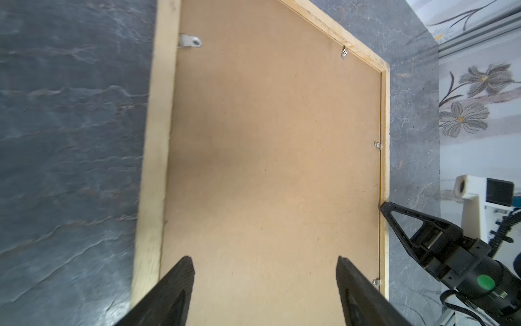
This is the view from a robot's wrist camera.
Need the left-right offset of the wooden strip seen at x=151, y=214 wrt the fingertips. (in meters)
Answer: left: 0.081 m
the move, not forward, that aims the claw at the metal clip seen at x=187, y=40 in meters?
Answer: left: 0.062 m, up: 0.104 m
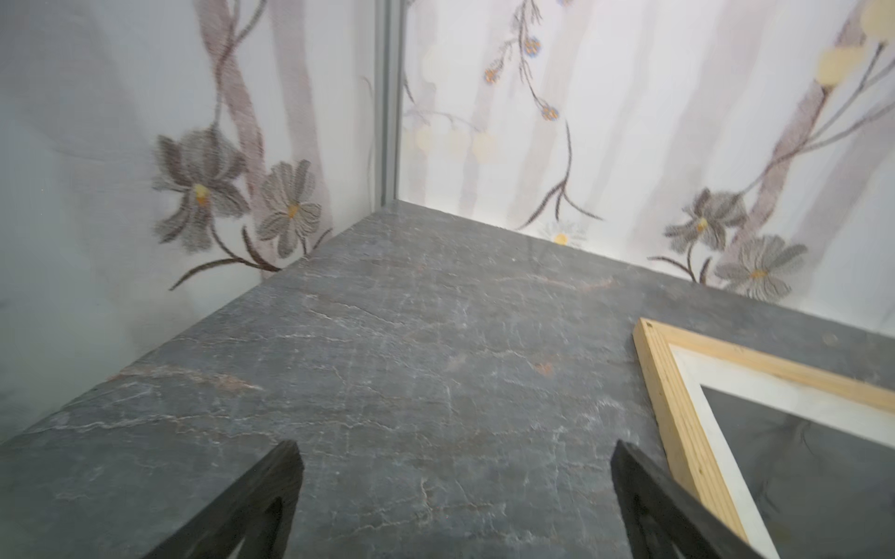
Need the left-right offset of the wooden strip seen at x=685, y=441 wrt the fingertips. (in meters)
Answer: right: 0.156 m
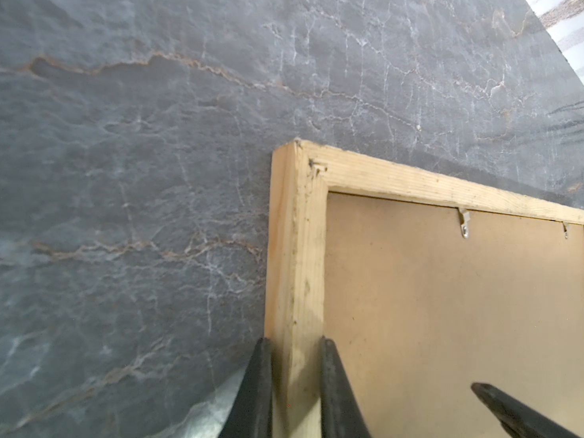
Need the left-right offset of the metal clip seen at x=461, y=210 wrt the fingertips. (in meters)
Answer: right: 0.111 m
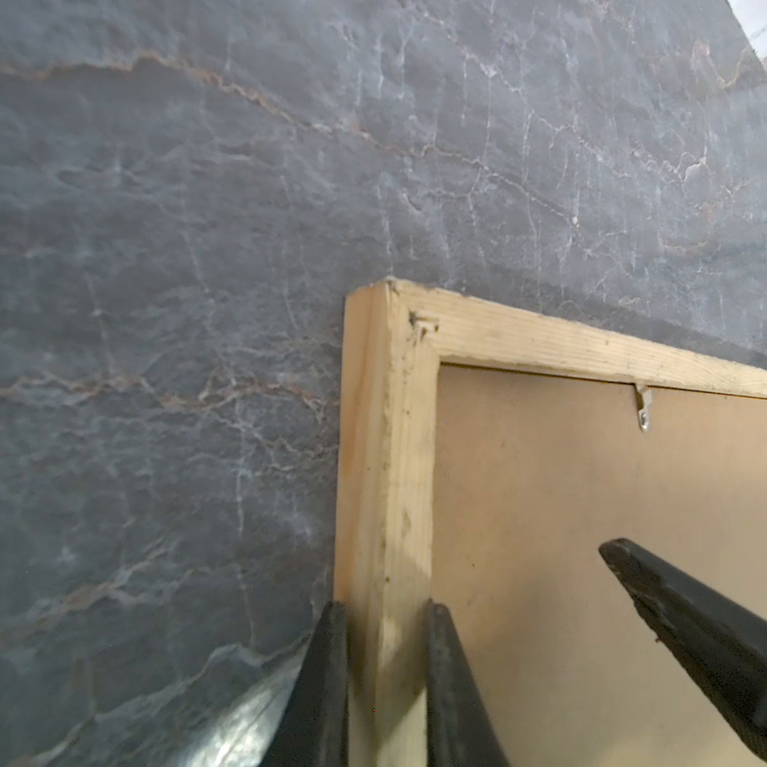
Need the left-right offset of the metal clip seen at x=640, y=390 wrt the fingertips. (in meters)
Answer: right: 0.102 m
